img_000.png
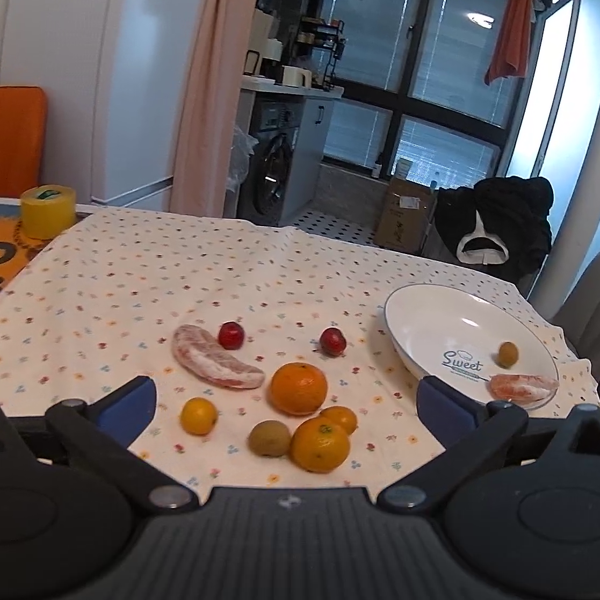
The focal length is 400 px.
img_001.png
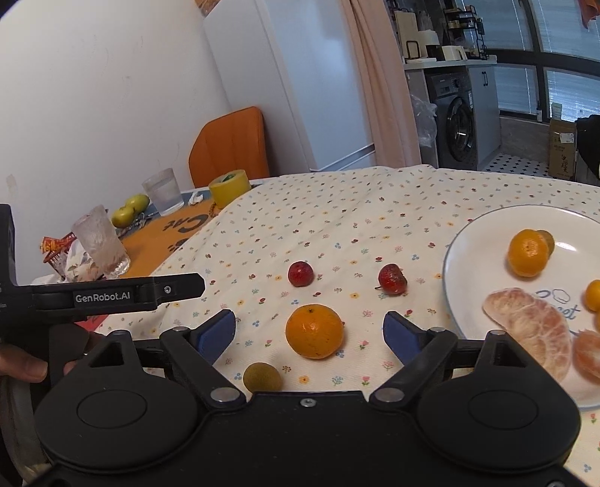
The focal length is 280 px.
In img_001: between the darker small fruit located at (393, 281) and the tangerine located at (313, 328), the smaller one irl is the darker small fruit.
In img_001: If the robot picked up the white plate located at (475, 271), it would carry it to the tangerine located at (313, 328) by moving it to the left in the frame.
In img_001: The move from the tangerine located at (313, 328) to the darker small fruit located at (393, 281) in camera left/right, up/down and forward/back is 6.7cm right, 2.9cm up and 3.3cm forward.
